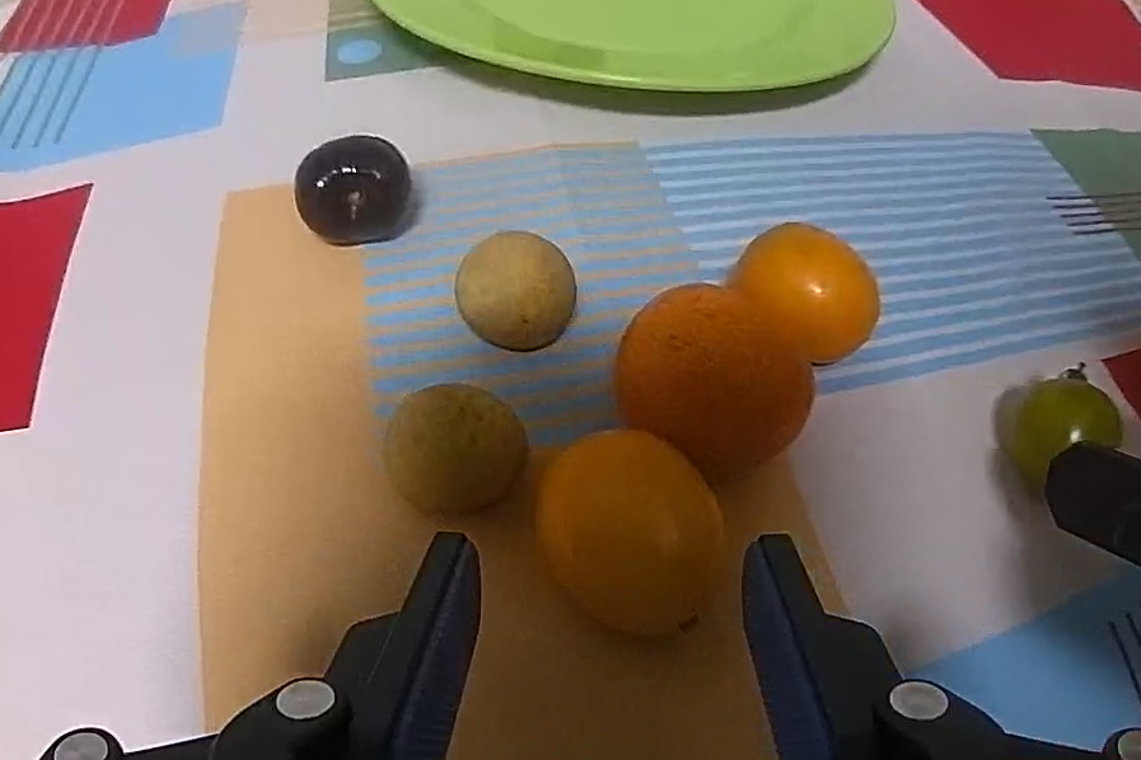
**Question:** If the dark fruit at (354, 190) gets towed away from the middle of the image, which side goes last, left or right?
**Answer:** Right.

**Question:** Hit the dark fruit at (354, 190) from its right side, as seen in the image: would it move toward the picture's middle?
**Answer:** No.

